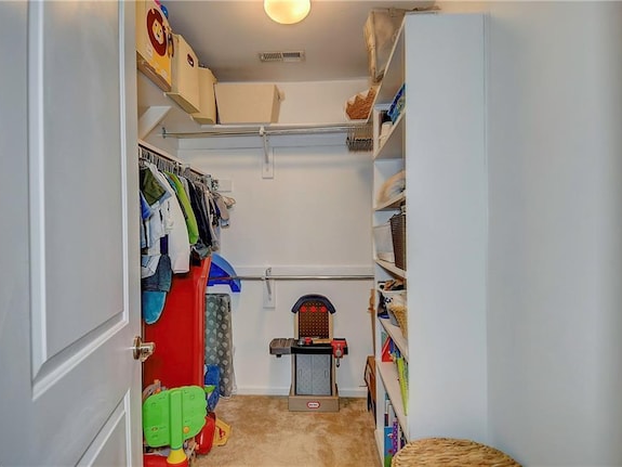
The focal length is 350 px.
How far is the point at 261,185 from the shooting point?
2.83 meters

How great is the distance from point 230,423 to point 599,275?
2.34 meters

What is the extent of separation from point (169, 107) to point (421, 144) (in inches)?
61.9

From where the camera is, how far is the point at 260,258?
112 inches

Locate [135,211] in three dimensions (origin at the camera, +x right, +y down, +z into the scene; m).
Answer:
(-0.48, -0.06, 0.96)

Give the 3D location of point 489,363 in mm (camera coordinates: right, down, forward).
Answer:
(602, 438, 1204)

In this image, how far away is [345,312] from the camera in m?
2.82

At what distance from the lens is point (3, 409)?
0.45m

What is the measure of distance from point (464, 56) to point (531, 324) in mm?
881

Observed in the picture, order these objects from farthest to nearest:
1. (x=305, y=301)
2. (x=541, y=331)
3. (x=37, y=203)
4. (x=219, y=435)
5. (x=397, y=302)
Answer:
(x=305, y=301), (x=219, y=435), (x=397, y=302), (x=541, y=331), (x=37, y=203)

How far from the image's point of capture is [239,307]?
2855 millimetres

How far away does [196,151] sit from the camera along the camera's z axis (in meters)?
2.85

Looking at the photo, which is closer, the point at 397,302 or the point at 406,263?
the point at 406,263

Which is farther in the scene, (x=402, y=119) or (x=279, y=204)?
(x=279, y=204)

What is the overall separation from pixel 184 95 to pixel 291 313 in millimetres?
1751

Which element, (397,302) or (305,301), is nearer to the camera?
(397,302)

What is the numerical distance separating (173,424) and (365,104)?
2164 mm

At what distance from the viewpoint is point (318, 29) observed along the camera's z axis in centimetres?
212

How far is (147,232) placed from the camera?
1.52m

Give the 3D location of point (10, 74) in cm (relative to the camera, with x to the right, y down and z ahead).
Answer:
(-41, -22, 48)

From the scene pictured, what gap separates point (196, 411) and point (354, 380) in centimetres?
149

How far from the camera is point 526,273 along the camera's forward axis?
1.01m

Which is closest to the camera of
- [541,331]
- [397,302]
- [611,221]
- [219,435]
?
[611,221]
